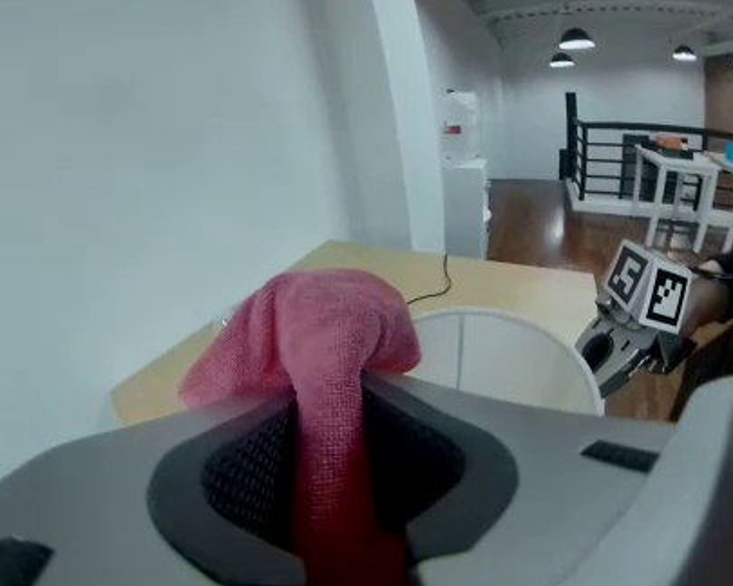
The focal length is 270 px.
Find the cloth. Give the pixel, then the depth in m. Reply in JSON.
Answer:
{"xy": [314, 333], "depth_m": 0.101}

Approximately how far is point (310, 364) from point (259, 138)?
3.188 ft

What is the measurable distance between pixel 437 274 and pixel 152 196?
0.89 m

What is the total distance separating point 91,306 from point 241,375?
767 mm

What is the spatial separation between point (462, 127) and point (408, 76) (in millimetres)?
653

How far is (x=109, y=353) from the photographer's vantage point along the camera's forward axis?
564 mm

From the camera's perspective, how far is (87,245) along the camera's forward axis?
18.21 inches

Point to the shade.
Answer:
[522, 355]

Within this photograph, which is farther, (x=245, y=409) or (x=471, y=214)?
(x=471, y=214)

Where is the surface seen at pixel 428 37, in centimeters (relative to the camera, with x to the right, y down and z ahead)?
(67.2, -228.0, 182.3)

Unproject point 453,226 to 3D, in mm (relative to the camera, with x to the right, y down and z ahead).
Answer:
(663, -479, 1997)

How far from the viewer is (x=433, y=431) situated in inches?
2.84

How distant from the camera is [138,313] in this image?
0.62 meters

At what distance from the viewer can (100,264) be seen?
0.50 m

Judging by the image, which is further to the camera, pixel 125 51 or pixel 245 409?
pixel 125 51

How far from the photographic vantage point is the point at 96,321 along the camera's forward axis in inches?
20.54

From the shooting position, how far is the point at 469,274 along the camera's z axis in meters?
0.86

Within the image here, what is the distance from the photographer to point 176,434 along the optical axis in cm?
5.9
